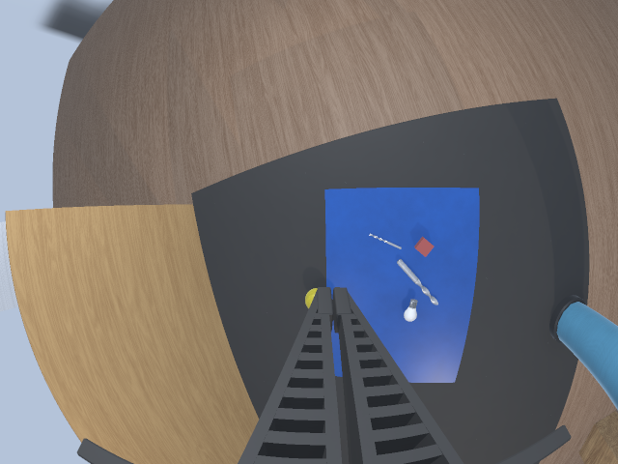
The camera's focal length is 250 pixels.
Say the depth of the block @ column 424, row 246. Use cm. It's about 33.6 cm away.
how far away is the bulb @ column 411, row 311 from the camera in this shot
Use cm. Looks like 35.1 cm.
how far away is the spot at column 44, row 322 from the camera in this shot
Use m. Roughly 0.227 m.
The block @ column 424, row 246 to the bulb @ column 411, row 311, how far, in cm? It comes to 10.2 cm.
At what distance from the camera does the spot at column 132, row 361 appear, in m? Its depth is about 0.374 m.
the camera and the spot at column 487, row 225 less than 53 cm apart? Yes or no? yes
